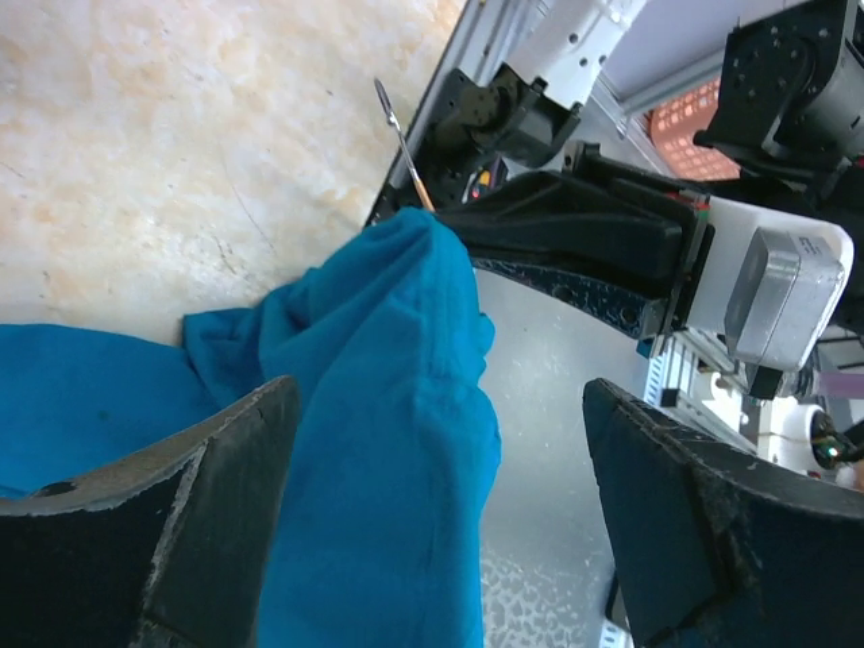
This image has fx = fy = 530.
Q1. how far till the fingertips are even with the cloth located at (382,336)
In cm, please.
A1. about 5.1 cm

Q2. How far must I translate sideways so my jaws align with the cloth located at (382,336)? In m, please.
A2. 0.024 m left

